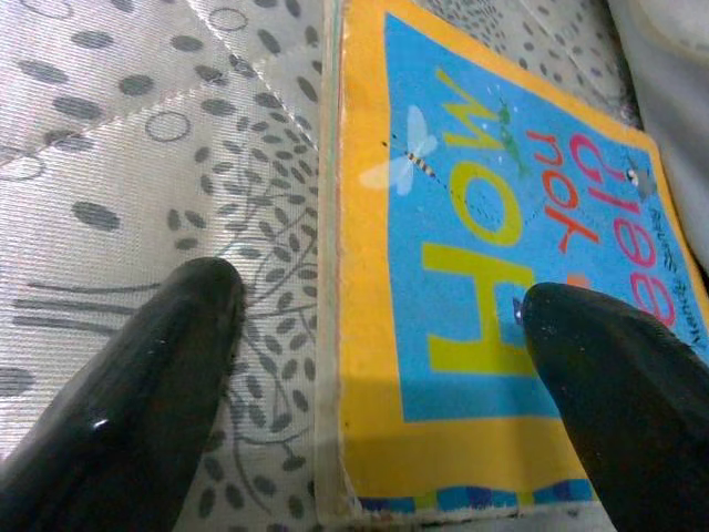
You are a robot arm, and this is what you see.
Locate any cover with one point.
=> <487, 222>
